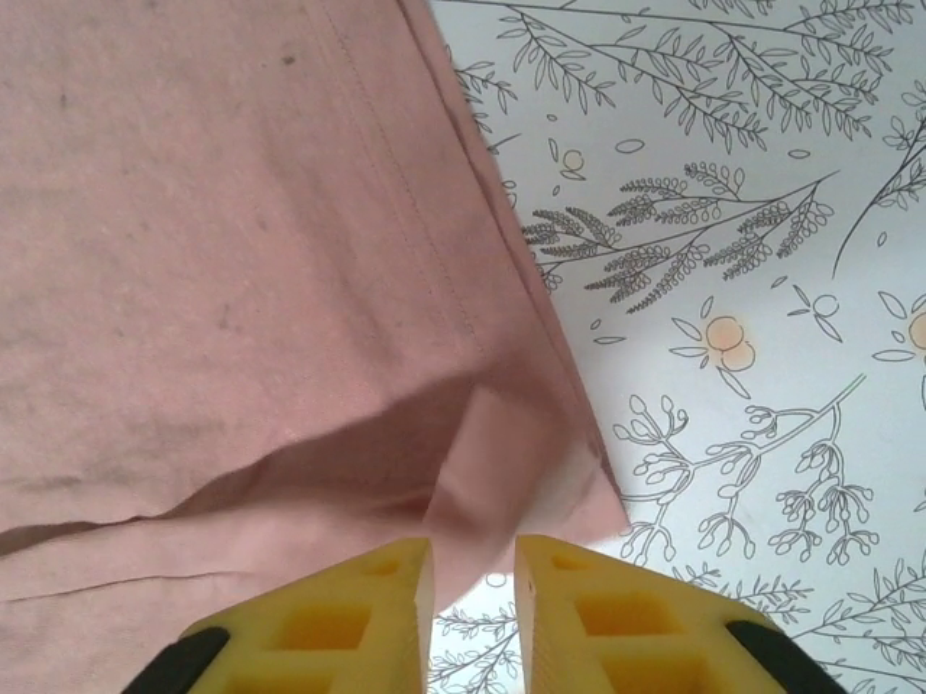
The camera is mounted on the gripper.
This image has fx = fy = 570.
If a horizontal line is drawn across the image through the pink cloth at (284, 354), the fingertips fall below it.
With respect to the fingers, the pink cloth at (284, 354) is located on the left.
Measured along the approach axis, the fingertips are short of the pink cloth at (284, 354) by 0.090 metres.
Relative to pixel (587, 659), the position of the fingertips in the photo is higher.
